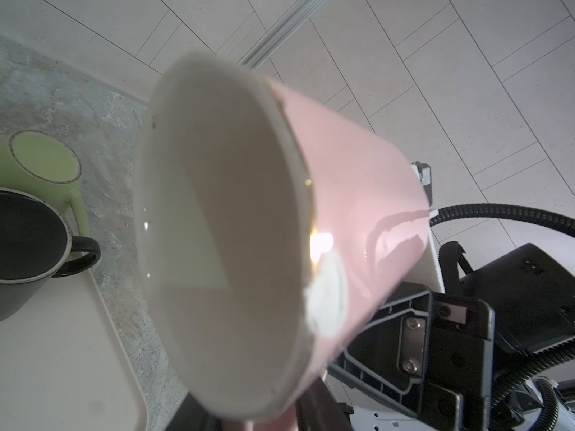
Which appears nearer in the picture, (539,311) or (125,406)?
(539,311)

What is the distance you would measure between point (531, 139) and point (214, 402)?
775 millimetres

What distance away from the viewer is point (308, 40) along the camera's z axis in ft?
2.25

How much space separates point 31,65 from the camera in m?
0.36

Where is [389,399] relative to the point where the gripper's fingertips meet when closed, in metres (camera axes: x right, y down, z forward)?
(0.064, 0.033, 0.037)

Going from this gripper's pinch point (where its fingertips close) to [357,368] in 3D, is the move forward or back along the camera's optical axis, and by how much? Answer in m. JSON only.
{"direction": "forward", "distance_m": 0.033}

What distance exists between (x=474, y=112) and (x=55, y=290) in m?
0.83

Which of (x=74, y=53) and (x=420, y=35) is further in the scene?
(x=420, y=35)

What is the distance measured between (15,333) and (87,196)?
19.6 cm

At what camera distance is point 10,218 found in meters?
0.17

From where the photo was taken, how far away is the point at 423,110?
0.63 m

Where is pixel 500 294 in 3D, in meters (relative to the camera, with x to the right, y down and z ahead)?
(0.149, 0.053, 0.188)

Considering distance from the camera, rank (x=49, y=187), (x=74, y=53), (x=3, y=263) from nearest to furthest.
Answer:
1. (x=3, y=263)
2. (x=49, y=187)
3. (x=74, y=53)

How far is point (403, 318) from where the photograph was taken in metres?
0.14

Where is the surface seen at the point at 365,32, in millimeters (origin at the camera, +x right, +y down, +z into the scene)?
(186, -422, 653)

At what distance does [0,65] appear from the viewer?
31.4cm

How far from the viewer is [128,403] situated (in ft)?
0.83

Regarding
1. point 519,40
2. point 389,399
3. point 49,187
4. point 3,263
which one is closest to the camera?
point 389,399

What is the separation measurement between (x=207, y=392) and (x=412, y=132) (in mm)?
703

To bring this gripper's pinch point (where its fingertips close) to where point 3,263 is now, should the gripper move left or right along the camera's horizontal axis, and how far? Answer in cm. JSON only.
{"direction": "left", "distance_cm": 19.6}

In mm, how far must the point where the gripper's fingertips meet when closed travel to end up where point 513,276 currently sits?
199

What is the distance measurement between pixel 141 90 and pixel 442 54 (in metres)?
0.72

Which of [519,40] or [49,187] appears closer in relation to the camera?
[49,187]

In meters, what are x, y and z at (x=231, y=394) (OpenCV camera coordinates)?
(-0.014, 0.042, 0.057)

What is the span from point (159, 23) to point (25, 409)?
2.037ft

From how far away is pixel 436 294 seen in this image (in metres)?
0.15

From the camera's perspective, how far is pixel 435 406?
0.13 m
